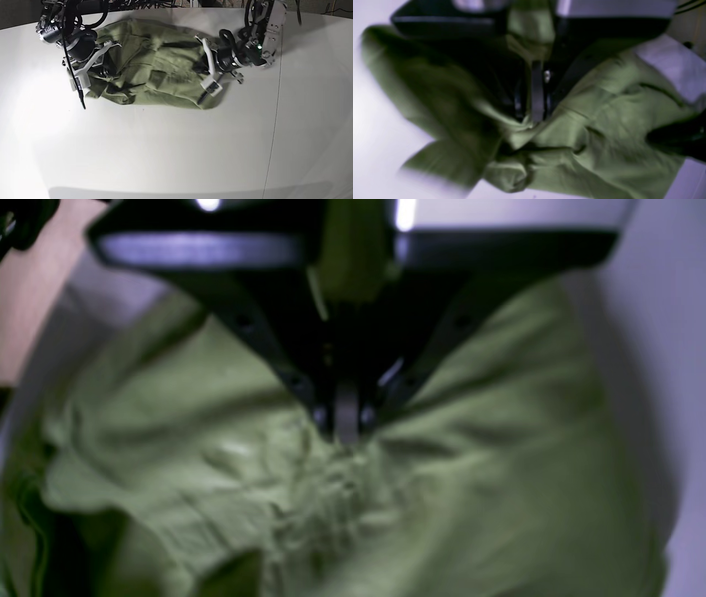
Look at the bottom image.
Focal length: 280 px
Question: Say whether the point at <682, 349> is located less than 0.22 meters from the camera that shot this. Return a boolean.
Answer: true

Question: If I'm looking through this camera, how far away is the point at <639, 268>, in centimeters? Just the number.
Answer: 9.2

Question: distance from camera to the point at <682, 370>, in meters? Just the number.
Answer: 0.090

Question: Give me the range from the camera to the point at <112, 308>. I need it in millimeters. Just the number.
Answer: 142

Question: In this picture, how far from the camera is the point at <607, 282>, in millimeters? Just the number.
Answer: 94

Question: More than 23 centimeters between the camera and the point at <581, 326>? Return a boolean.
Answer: false

